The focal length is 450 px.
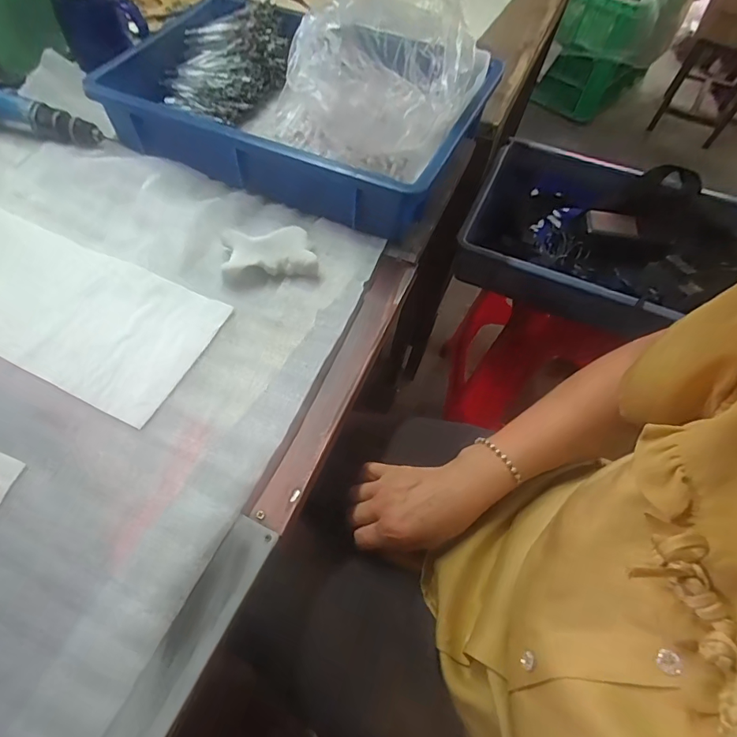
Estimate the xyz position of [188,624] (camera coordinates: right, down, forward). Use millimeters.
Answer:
(-129, 183, 291)

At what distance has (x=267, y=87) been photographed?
67.2 cm

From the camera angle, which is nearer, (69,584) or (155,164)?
(69,584)

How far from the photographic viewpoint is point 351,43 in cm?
51.6

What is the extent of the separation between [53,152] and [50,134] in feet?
0.09

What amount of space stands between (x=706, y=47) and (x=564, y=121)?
487 millimetres

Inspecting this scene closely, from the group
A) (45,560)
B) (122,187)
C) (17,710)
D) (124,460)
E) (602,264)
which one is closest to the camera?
(17,710)

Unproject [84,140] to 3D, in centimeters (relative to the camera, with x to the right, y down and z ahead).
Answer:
(-36.7, -28.6, 58.5)

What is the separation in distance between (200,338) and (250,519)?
19.1cm

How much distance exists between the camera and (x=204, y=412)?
0.39m

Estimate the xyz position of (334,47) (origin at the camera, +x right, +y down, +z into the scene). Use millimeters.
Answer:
(-39, -315, 496)

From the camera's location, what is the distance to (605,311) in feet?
2.23

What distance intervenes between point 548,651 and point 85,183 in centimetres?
66.0

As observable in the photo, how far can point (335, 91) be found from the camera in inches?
19.85

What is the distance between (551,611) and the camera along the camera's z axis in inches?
11.42

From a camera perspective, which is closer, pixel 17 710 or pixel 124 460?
pixel 17 710

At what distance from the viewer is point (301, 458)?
1.238 ft

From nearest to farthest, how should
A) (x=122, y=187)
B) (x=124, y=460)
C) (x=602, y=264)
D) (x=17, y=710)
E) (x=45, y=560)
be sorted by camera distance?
(x=17, y=710)
(x=45, y=560)
(x=124, y=460)
(x=122, y=187)
(x=602, y=264)

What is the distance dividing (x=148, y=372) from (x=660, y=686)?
1.422ft

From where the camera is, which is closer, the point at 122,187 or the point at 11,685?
the point at 11,685

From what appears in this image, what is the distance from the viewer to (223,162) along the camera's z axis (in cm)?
54.0

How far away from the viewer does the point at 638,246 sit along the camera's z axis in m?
0.75

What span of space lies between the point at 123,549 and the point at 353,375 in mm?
243
